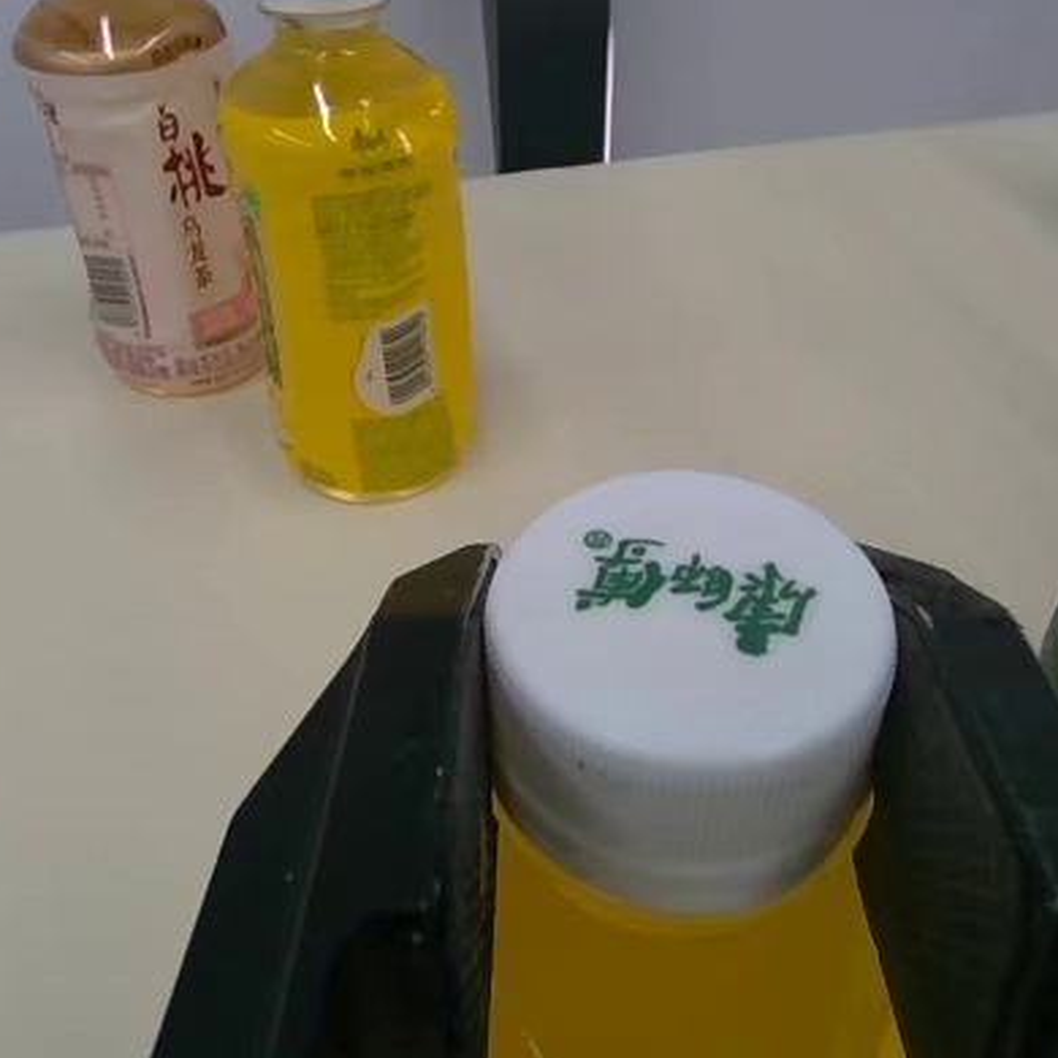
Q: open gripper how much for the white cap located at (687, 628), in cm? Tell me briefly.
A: Maybe 2.8 centimetres.
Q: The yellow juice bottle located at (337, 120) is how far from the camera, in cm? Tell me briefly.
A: 26.0 centimetres or so.
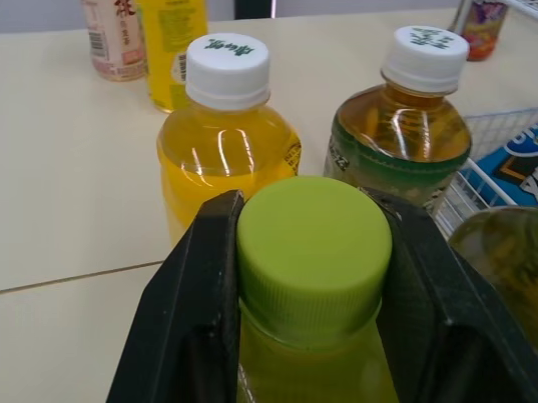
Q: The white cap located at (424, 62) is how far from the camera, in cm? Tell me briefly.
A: 15.0 centimetres or so.
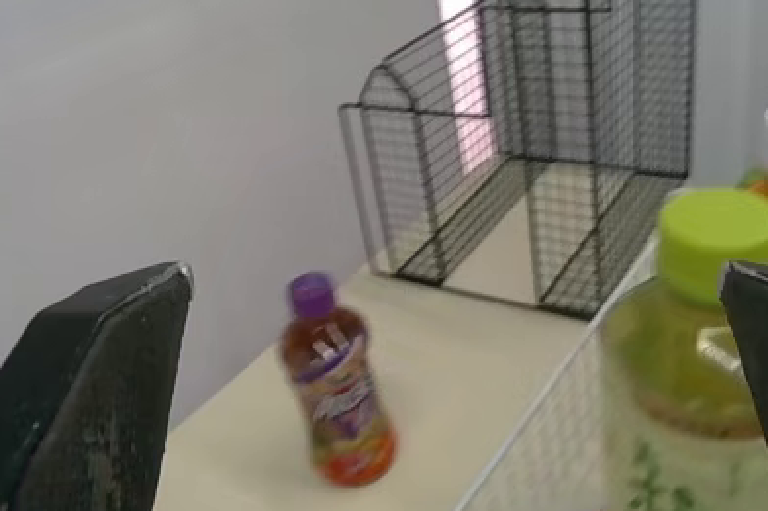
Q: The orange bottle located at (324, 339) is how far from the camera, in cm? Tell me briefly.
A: 48.8 centimetres or so.
